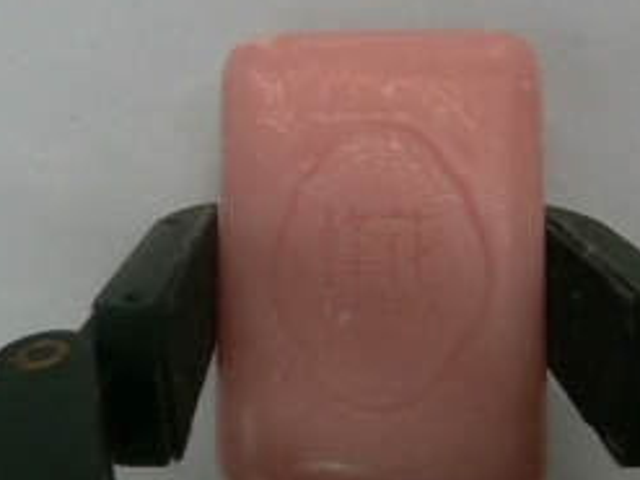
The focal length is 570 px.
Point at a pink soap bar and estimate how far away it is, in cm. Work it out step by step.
Pixel: (384, 351)
Opposite edges: (221, 273), (542, 273)
Size in pixels = 542 - 221 = 321 px
Actual size ≈ 4.5 cm
Distance = focal length × actual size / size in pixels = 570 × 4.5 / 321 = 8.0 cm
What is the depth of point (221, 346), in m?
0.083
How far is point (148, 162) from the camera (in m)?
0.116
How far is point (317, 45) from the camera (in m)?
0.080
